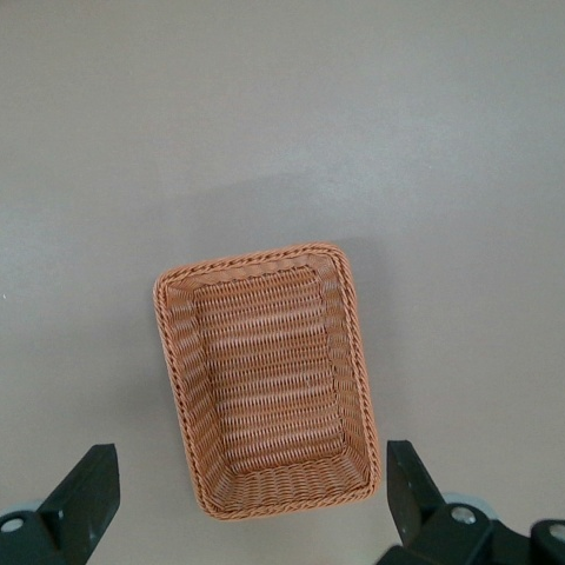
Checking: how far is the basket from my camera right now? [cm] Tell me briefly.
Around 62.2 cm.
how long is the basket actually, not in the image
[cm] Tell me briefly.
34.1 cm end to end.
What would you say the width of the basket is? [cm] Tell me briefly.
24.3 cm
